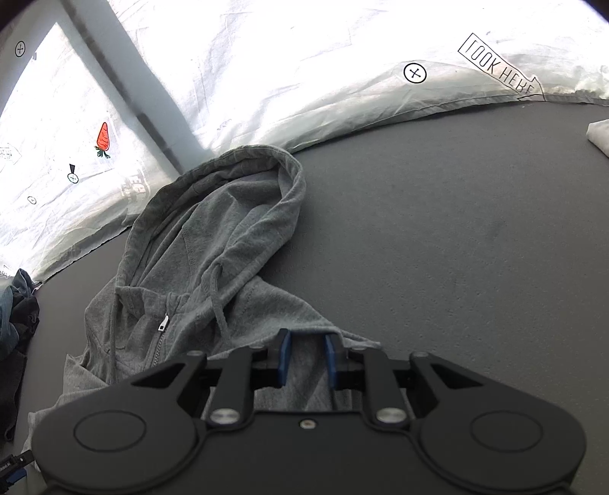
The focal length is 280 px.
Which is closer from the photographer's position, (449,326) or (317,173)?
(449,326)

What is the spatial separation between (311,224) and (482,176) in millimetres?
158

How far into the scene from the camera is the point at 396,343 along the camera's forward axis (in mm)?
156

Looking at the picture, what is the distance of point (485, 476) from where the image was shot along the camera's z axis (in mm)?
32

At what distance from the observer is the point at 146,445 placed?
41mm

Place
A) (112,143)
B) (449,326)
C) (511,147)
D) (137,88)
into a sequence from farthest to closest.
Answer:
(112,143)
(137,88)
(511,147)
(449,326)

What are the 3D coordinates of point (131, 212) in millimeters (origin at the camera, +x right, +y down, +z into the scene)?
(-300, -87, 401)

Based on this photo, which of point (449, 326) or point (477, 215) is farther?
point (477, 215)

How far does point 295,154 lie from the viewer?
0.328m

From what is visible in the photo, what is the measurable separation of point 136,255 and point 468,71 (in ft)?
1.531

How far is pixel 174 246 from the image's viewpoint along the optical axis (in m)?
0.267

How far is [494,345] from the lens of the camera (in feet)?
0.428

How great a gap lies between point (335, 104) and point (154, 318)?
30.5cm

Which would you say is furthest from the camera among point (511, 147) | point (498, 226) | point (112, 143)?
point (112, 143)

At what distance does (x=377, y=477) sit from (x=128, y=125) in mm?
423

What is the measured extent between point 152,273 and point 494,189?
32.7cm

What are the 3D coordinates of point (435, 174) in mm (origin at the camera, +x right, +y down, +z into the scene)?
(110, -79, 225)

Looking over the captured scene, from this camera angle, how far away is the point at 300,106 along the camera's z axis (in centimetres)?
30.7

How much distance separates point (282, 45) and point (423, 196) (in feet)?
0.714

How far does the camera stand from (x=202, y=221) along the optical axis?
0.889 ft

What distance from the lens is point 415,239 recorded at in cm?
19.3

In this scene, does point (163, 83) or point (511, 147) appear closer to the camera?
point (511, 147)

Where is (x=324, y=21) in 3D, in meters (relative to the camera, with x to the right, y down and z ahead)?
(0.015, -0.255, 0.216)
